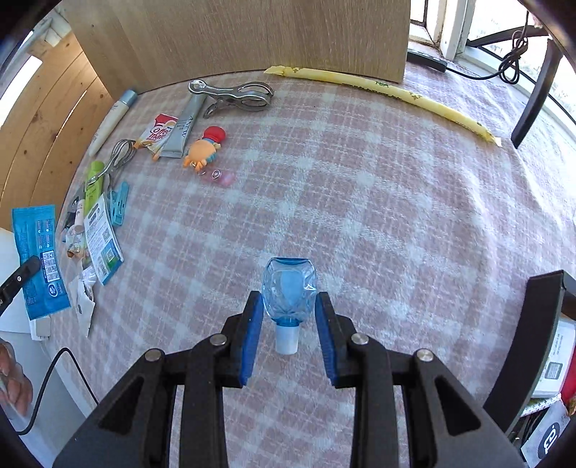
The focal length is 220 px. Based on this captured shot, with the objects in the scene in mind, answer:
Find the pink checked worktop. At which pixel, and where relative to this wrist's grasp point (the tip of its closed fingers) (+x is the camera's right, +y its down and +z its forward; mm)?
(378, 216), offset (59, -52, 11)

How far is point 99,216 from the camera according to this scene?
0.19 metres

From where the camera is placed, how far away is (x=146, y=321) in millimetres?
162

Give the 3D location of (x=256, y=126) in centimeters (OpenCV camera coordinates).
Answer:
(-2.9, -10.2, 18.0)

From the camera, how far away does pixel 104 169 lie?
0.636 ft

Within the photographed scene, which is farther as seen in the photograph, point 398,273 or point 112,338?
point 112,338

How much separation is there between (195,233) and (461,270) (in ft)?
0.67

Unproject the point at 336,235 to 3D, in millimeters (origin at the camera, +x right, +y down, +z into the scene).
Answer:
(31, -2, 144)

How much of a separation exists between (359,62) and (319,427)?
312mm

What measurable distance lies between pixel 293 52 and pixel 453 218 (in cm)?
21.5

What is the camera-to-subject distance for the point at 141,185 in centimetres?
20.1

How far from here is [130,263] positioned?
0.18m

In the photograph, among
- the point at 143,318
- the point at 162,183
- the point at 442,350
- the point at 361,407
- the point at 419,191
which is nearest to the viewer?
the point at 361,407

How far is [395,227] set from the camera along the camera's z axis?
0.14 m

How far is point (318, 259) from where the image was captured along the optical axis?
5.64 inches

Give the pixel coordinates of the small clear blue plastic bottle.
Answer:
(289, 292)

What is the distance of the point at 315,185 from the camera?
0.15 metres

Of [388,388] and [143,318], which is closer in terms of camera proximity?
[388,388]

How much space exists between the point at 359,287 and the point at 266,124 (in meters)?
0.15
